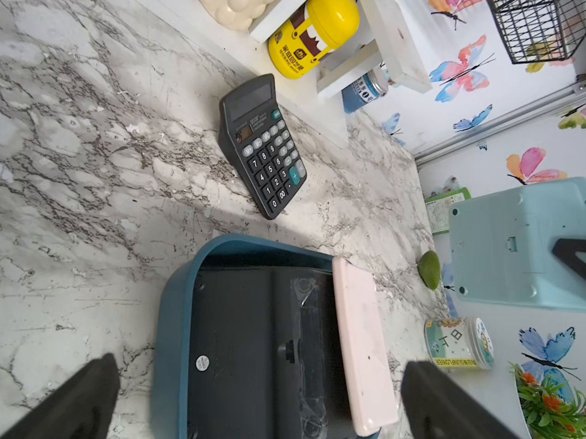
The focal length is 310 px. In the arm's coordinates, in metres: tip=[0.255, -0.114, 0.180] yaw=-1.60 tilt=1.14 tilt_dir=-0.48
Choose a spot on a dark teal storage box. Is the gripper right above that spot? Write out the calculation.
Dark teal storage box: at (234, 249)
Spot straight below the gripper: (81, 375)
Error right in the picture ≈ 0.080 m
Error up in the picture ≈ 0.086 m
Picture right, in the arm's axes = (cos(yaw), sin(yaw)) = (cos(-1.60), sin(-1.60)) = (-0.029, -1.000)
Picture up, in the arm's axes = (-sin(yaw), cos(yaw)) = (1.000, -0.029)
Move = error right × picture right + error up × picture up = 0.080 × (-0.029, -1.000) + 0.086 × (1.000, -0.029) = (0.084, -0.082) m
Target = tip + move = (0.255, -0.114) + (0.084, -0.082) = (0.339, -0.196) m
Length of the move = √(0.084² + (-0.082)²) = 0.117 m
Lined up (within 0.02 m)? 0.117 ≥ 0.02, so no
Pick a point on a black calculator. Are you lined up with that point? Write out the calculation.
Black calculator: at (256, 142)
Spot straight below the gripper: (81, 375)
Error right in the picture ≈ 0.124 m
Error up in the picture ≈ 0.226 m
Picture right, in the arm's axes = (cos(yaw), sin(yaw)) = (cos(-1.60), sin(-1.60)) = (-0.029, -1.000)
Picture up, in the arm's axes = (-sin(yaw), cos(yaw)) = (1.000, -0.029)
Move = error right × picture right + error up × picture up = 0.124 × (-0.029, -1.000) + 0.226 × (1.000, -0.029) = (0.222, -0.131) m
Target = tip + move = (0.255, -0.114) + (0.222, -0.131) = (0.477, -0.245) m
Length of the move = √(0.222² + (-0.131)²) = 0.258 m
Lined up (within 0.02 m)? 0.258 ≥ 0.02, so no
